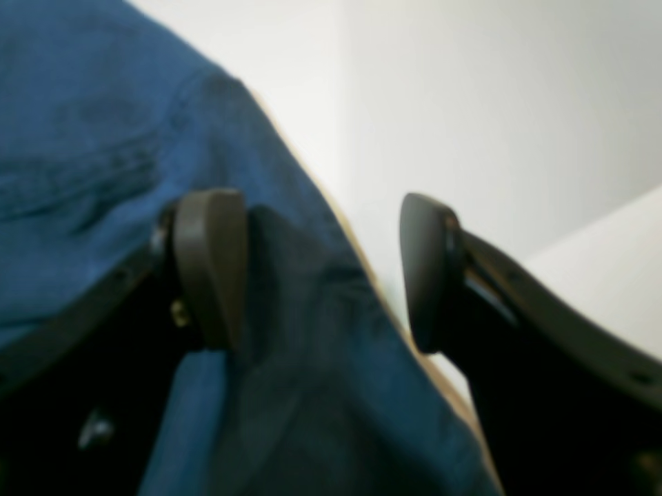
**Estimate the distance between the camera and point (x=397, y=101). Round it. Spell it out.**
Fourteen centimetres.

**please estimate depth for point (x=538, y=113)
Round it. Spell it out.**
Fourteen centimetres.

**How far does the camera sit from point (x=388, y=236)? Round it. Spell it out.**
Thirteen centimetres.

**Range to point (x=333, y=104)? Round it. Spell it out.**
Fourteen centimetres.

**depth of point (x=454, y=133)
Round it. Spell it out.**
Fourteen centimetres.

